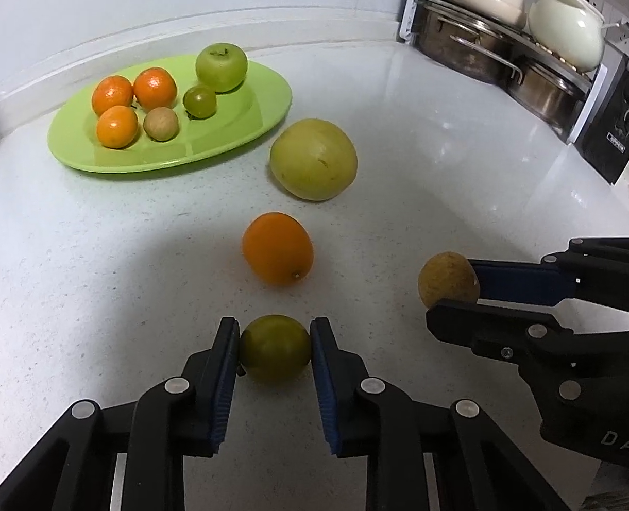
The camera sees the spot at [91, 470] at a depth of 1.7 inches.
From the look of it, the spot at [532, 201] is 9.9 inches from the camera.
The estimated depth of the spot at [350, 340] from the camera is 5.7 inches.
In camera coordinates, the spot at [397, 399] has a depth of 2.9 inches.
The spot at [332, 14] has a depth from the camera of 16.5 inches.
The distance from the camera to the spot at [373, 243] is 7.2 inches.
The estimated depth of the spot at [386, 303] from the camera is 6.3 inches.
